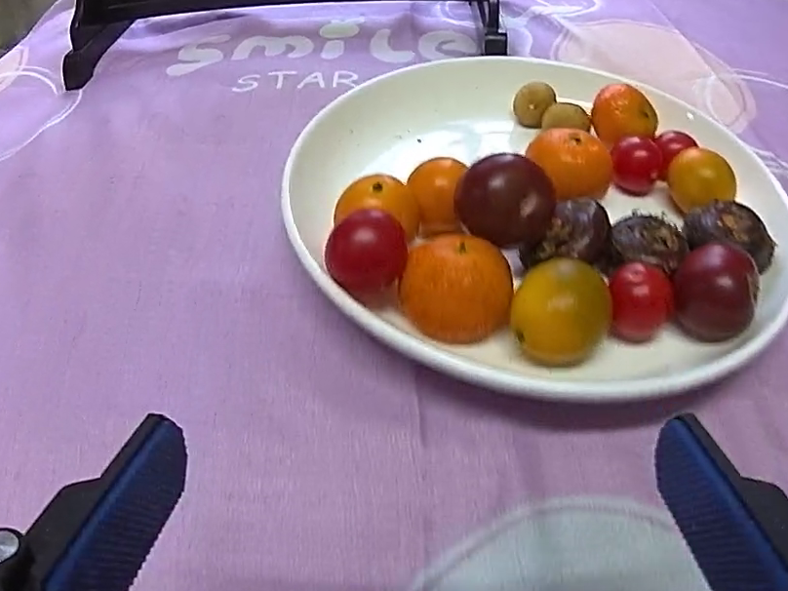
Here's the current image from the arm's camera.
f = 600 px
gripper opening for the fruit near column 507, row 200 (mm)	40
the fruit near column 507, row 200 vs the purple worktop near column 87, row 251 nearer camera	fruit
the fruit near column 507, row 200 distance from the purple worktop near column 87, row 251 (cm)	21
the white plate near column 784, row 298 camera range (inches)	9
